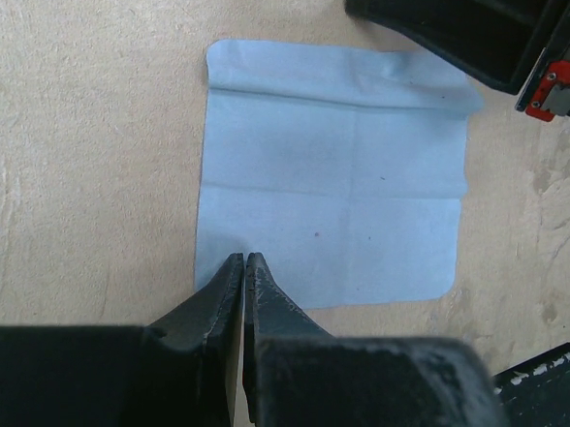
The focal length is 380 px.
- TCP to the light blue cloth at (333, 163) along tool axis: 1.7 inches.
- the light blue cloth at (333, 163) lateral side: Right.
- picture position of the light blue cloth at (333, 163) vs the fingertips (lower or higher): Higher.
